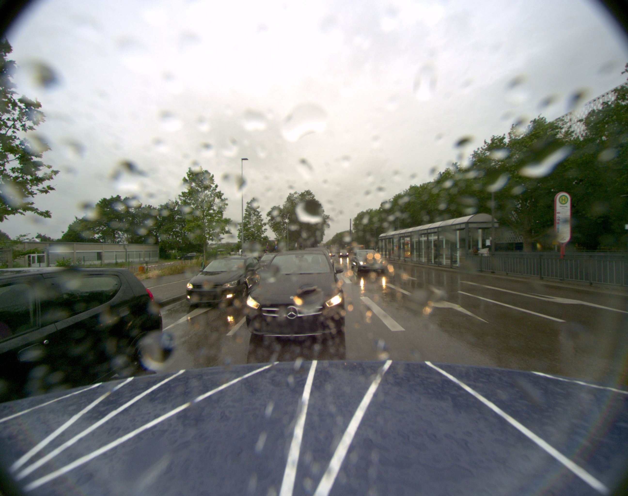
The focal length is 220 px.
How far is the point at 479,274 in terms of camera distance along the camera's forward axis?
1118cm

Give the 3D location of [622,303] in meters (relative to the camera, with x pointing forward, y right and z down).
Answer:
(5.54, 7.73, 1.33)

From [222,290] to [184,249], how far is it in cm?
6133

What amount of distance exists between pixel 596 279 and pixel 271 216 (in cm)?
6382

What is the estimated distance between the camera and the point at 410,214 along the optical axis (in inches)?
2087

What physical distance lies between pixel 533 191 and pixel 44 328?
45038 mm

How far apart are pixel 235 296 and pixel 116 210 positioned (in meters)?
68.5

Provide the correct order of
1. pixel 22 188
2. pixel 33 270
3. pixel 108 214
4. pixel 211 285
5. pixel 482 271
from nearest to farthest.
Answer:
1. pixel 211 285
2. pixel 22 188
3. pixel 482 271
4. pixel 33 270
5. pixel 108 214

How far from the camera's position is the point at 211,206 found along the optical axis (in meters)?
19.7

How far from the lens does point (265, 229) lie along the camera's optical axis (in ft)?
104

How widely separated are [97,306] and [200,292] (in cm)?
341

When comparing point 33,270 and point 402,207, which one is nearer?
point 33,270

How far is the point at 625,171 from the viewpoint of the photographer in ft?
67.9

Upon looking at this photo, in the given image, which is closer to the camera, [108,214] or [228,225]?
[228,225]

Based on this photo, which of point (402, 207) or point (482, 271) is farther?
point (402, 207)

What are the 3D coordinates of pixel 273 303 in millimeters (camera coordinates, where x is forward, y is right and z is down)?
(3410, -641, 812)

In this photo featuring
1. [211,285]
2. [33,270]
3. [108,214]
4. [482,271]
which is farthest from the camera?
[108,214]

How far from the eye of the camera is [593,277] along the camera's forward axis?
6.63m

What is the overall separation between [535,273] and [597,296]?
2.34 metres

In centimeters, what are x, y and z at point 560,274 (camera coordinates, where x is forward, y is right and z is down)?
(752, 836, 81)

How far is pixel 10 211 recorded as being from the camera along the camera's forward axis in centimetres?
745

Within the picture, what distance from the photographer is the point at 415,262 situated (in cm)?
1832

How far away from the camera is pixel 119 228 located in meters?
54.3
